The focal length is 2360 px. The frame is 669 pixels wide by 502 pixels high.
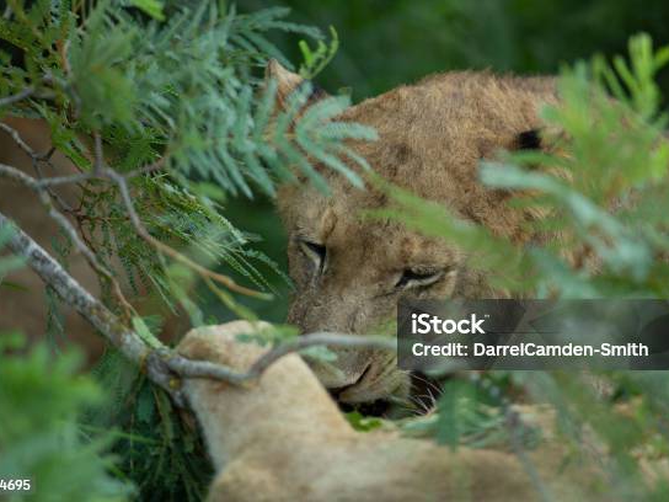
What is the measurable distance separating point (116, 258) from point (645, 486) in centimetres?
537

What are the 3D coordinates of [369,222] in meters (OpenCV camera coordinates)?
(0.10, -0.08, 6.50)

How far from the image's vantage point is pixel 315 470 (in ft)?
13.9

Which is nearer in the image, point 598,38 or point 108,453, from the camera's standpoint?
point 108,453

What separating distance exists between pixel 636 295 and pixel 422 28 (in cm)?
1229

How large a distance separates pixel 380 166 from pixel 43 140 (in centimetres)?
426

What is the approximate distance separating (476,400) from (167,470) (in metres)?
1.18

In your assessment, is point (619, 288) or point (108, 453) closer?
point (619, 288)

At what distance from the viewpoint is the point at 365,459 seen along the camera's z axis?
167 inches

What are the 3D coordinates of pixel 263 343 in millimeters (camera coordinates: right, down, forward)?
(-138, 181, 4601)

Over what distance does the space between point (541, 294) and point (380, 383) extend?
5.65 feet

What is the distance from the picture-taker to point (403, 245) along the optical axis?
6.44 meters

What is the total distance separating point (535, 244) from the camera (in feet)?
21.8

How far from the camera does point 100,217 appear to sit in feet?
20.4

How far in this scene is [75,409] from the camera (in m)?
4.19

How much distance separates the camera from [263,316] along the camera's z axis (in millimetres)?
13187

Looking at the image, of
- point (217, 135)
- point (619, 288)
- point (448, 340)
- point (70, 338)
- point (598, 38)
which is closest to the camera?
point (619, 288)

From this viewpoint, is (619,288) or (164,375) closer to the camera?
(619,288)

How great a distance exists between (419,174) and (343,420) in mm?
2214

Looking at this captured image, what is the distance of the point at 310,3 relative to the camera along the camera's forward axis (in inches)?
579

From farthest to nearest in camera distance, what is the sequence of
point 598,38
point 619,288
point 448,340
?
point 598,38 > point 448,340 > point 619,288

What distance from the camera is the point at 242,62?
6390mm

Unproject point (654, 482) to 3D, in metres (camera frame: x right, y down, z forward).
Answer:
(0.58, 0.42, 4.29)
